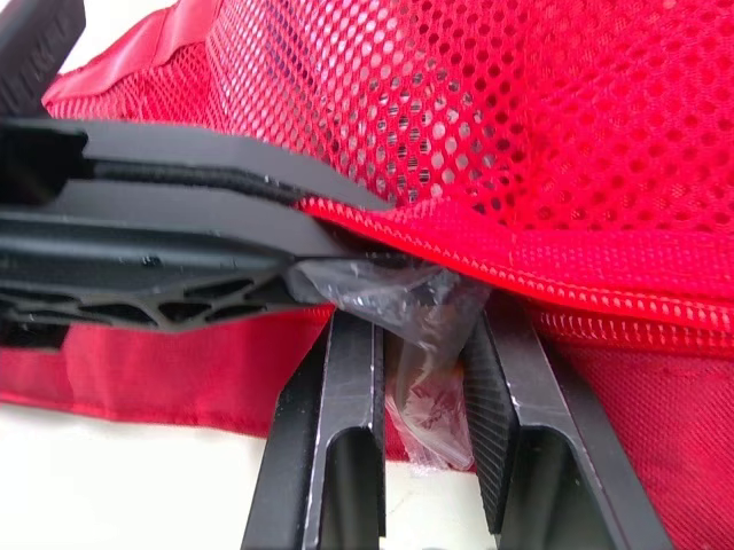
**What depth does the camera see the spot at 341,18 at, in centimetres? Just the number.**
10.9

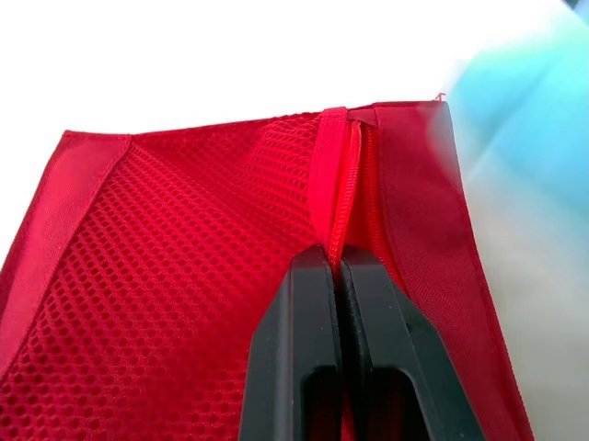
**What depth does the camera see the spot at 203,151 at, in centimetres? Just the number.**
14.5

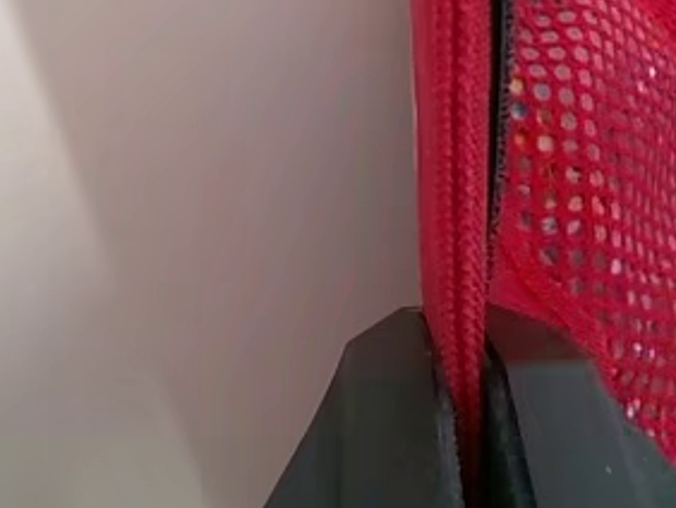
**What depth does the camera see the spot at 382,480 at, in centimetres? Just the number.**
6.6

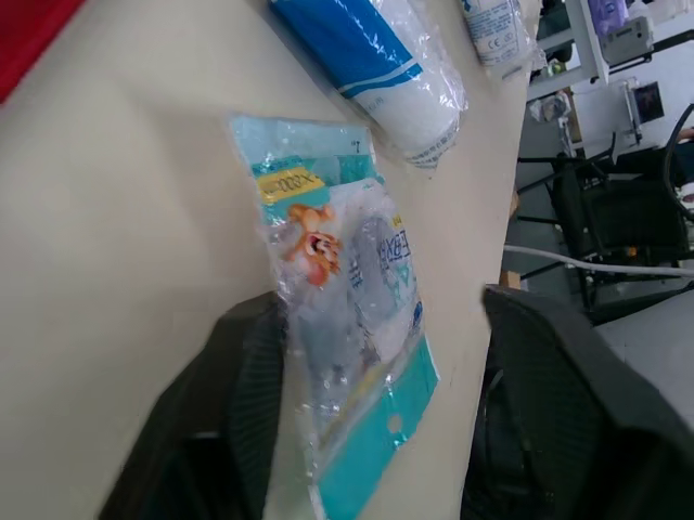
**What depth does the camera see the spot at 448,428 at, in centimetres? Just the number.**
17.6

